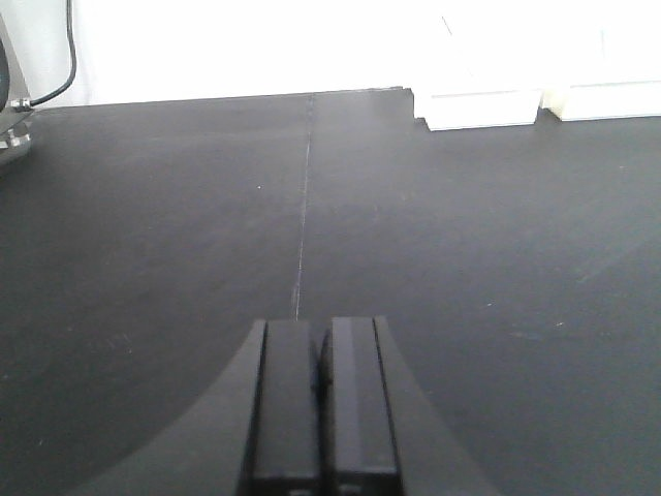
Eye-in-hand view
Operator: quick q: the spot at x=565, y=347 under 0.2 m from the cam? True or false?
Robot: False
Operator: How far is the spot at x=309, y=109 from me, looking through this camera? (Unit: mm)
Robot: Approx. 757 mm
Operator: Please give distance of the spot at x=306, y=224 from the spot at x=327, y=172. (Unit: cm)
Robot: Approx. 11.6 cm
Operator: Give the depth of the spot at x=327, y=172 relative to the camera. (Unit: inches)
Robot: Approx. 22.3 in
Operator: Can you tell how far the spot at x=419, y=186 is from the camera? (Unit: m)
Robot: Approx. 0.518 m
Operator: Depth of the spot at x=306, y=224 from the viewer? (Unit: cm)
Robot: Approx. 47.1 cm
